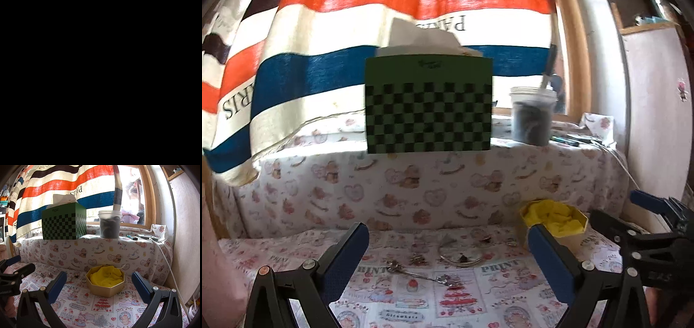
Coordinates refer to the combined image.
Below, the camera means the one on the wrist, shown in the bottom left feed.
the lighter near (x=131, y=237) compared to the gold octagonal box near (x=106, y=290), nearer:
gold octagonal box
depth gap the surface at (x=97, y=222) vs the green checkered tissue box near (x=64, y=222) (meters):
0.165
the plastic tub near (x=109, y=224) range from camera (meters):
0.262
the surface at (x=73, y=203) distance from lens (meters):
0.212
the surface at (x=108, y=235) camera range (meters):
0.276
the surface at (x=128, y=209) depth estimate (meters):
0.398
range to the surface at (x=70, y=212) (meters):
0.223
